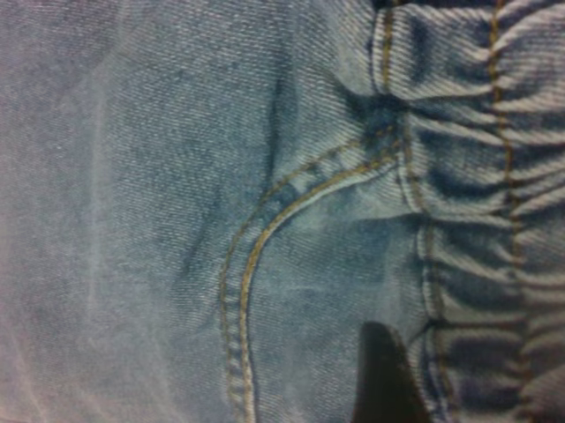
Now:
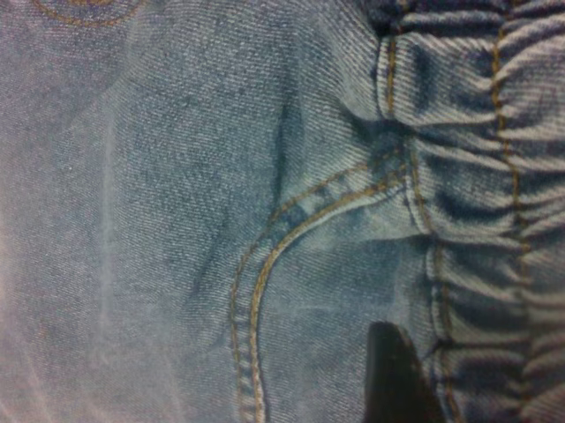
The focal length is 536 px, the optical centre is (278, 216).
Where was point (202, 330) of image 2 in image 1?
[191, 311]
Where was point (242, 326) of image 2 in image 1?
[232, 307]
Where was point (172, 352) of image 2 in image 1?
[158, 336]
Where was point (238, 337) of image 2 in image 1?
[228, 319]
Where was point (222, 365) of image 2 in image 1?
[208, 348]
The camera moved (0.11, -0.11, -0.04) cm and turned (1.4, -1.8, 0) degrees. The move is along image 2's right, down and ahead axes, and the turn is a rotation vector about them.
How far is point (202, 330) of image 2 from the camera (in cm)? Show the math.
In image 1: (191, 311)
Lens distortion: small
Corrected for the turn = (191, 311) rotated by (-1.4, 1.8, 0) degrees = (208, 324)
Shift in x = 208 - 202 = 6 px, too small to triangulate
Depth ≈ 16.6 cm
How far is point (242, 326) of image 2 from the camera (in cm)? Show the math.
In image 1: (232, 307)
Lens distortion: small
Corrected for the turn = (232, 307) rotated by (-1.4, 1.8, 0) degrees = (249, 320)
Shift in x = 249 - 242 = 7 px, too small to triangulate
Depth ≈ 16.0 cm
